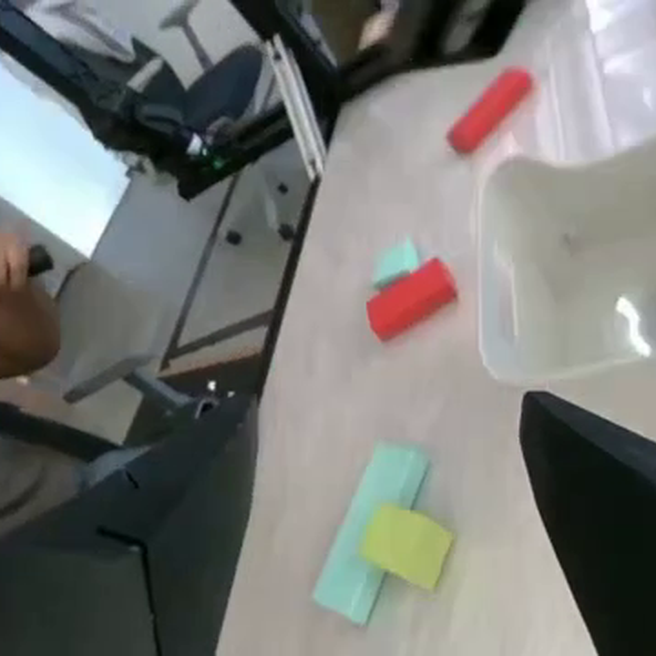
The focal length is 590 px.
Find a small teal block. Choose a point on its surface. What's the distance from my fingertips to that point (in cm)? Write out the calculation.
Where the fingertips would meet: at (404, 423), depth ≈ 10.9 cm
Small teal block: at (398, 263), depth ≈ 41.9 cm
Ahead = object depth − fingertip depth = 41.9 − 10.9 = 31.0 cm
Right of the fingertips ≈ 2.5 cm
Down from the fingertips ≈ -6.0 cm
Straight-line distance = √(ahead² + right² + down²) = √(31.0² + 2.5² + (-6.0)²) = 31.7 cm
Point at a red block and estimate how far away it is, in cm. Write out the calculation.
Position in the image: (421, 292)
Opposite edges: (370, 326), (451, 274)
Size in the image = √((451 − 370)² + (326 − 274)²) = 96 px
True size ≈ 6.4 cm
Depth = focal length × true size ÷ size in the image = 590 × 6.4 ÷ 96 = 39.3 cm
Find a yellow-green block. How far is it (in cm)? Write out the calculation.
Position in the image: (407, 543)
Opposite edges: (368, 526), (444, 561)
Size in the image = √((444 − 368)² + (561 − 526)²) = 84 px
True size ≈ 4.0 cm
Depth = focal length × true size ÷ size in the image = 590 × 4.0 ÷ 84 = 28.1 cm
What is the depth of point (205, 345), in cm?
237.2
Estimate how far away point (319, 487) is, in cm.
36.9
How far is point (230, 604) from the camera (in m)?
0.362
